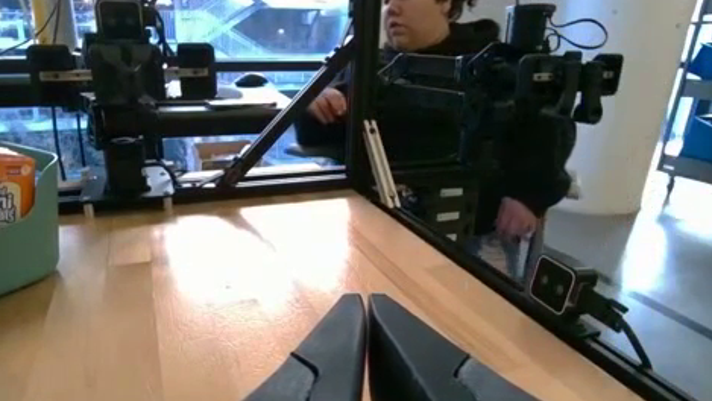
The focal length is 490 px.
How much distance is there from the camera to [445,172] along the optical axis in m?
0.910

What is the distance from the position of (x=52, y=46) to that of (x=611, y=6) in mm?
3450

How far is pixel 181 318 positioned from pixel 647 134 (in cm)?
367.3

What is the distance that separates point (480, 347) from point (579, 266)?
11.6 centimetres

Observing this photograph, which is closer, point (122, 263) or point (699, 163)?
point (122, 263)

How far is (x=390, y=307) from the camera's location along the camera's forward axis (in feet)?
0.318

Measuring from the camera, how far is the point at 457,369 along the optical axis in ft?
0.230

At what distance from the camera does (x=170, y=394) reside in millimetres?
331

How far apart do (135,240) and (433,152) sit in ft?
1.913

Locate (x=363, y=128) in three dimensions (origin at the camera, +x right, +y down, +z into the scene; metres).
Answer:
(0.010, -0.114, 0.798)

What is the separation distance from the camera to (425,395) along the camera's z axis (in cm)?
6.3

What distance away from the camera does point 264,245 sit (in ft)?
1.936

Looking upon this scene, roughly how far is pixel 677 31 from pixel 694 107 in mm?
753

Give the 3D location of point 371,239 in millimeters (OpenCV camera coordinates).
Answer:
(18, 50, 626)

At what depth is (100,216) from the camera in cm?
64.7

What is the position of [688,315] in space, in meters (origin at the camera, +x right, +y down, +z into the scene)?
(1.469, 0.512, 2.263)

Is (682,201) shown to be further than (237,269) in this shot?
Yes

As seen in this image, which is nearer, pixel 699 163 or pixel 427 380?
pixel 427 380

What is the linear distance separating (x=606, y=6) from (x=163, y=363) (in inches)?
140.00

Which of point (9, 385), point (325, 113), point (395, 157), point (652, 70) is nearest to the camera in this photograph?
point (9, 385)

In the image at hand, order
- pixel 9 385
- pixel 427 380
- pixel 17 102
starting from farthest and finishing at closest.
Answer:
1. pixel 17 102
2. pixel 9 385
3. pixel 427 380

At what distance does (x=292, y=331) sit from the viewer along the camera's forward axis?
41.8cm

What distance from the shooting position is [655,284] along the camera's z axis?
2.525 metres
